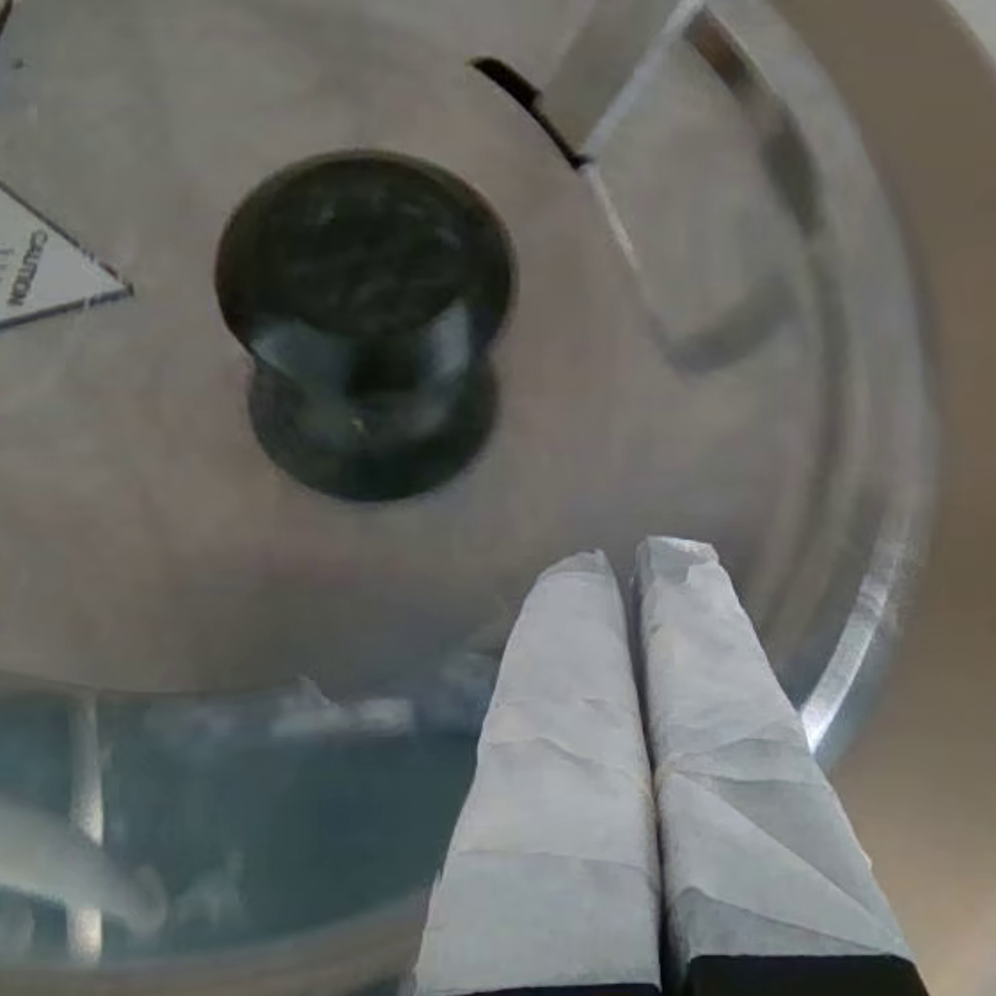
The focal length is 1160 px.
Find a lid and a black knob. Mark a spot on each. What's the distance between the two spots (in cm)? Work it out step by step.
Lid: at (43, 368), depth ≈ 19.3 cm
Black knob: at (366, 252), depth ≈ 17.7 cm
Offset across the image ≈ 5.8 cm
Depth offset = 19.3 - 17.7 = 1.6 cm
Distance = √(offset across the image² + depth offset²) = √(5.8² + 1.6²) = 6.0 cm
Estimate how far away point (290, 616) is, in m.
0.18
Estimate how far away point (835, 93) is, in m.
0.22
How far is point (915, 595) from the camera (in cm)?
18.4
